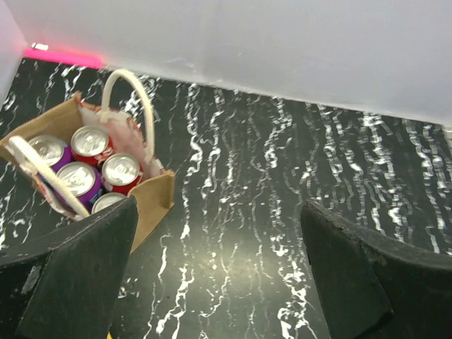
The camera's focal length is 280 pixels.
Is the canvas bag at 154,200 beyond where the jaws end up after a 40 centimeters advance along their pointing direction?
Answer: no
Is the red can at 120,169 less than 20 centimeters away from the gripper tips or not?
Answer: no
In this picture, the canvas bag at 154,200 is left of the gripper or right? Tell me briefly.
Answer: I'd say left.
